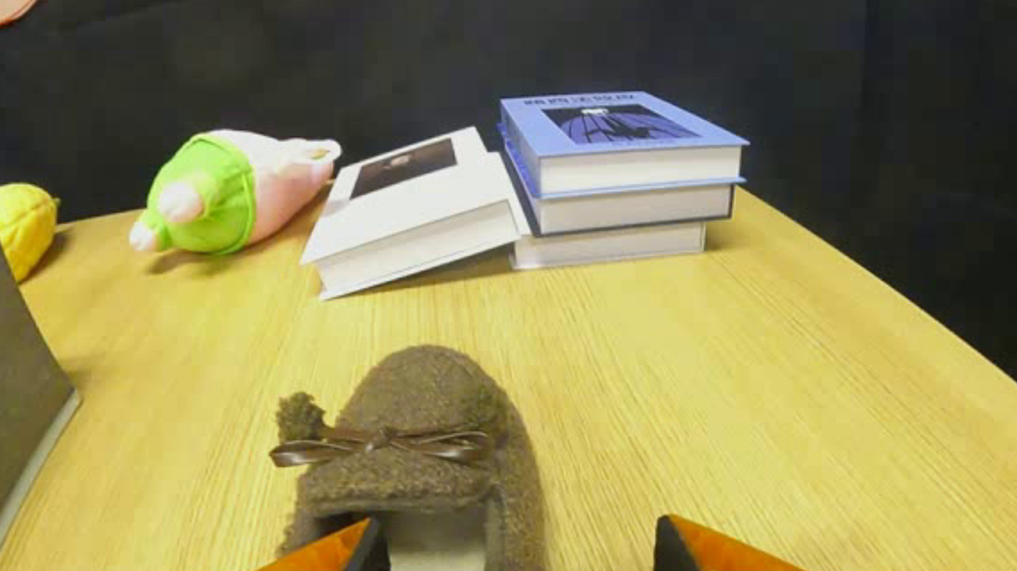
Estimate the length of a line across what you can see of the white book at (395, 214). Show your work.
Physical size ≈ 16.8 cm
Endpoints: (308, 241), (510, 179)
Size in the image = √((510 − 308)² + (241 − 179)²) = 211 px
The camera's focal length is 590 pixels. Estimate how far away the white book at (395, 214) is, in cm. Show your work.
Depth = focal length × physical size / size in the image = 590 × 16.8 / 211 = 47.0 cm
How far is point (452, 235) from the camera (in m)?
0.417
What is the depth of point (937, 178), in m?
0.687
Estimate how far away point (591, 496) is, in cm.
23.0
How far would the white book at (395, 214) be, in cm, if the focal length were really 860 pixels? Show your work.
Depth = focal length × physical size / size in the image = 860 × 16.8 / 211 = 68.5 cm
